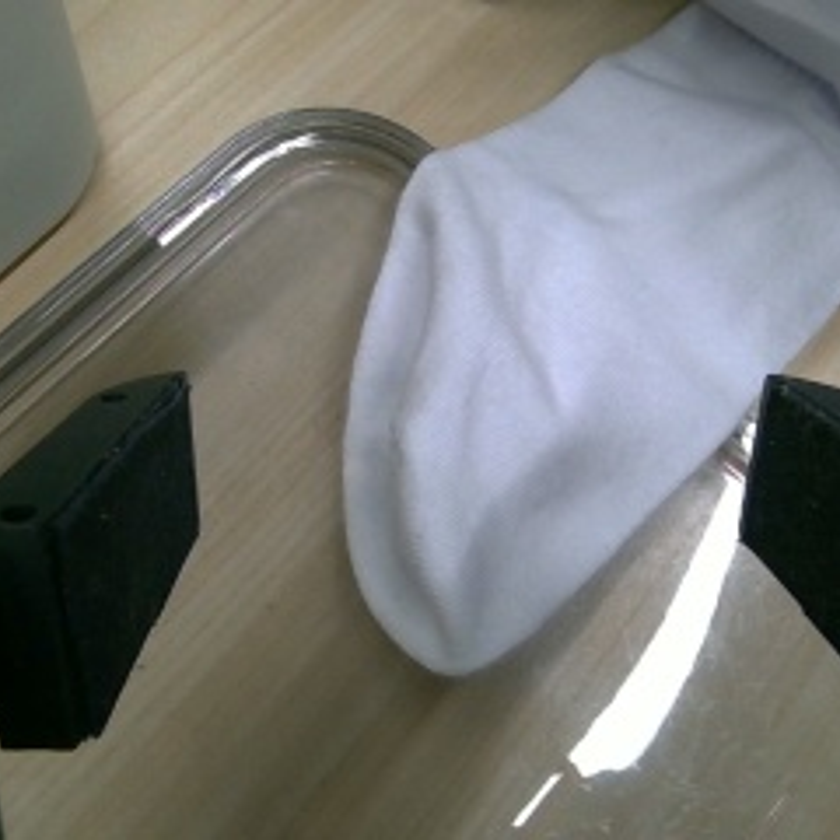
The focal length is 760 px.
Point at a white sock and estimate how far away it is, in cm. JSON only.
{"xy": [638, 239], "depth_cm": 16.4}
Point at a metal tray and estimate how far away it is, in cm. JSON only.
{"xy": [673, 722], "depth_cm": 14.3}
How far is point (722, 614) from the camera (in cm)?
15.0
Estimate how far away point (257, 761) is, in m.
0.131
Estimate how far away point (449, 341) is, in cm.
13.0
